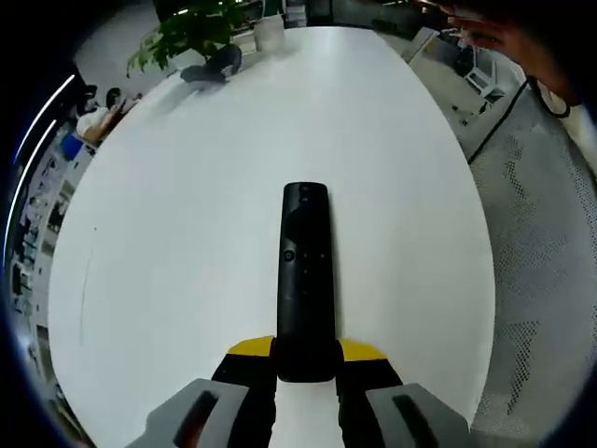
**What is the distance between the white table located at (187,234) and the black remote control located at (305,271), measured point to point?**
14 cm

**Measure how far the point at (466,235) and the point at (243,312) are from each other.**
21 cm

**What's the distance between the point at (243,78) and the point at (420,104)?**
36 cm

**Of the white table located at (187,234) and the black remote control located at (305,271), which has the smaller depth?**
the black remote control

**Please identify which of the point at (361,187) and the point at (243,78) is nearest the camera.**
the point at (361,187)

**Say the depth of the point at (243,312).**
14 cm

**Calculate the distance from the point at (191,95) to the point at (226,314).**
50 cm

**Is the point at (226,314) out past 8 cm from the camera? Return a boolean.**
true

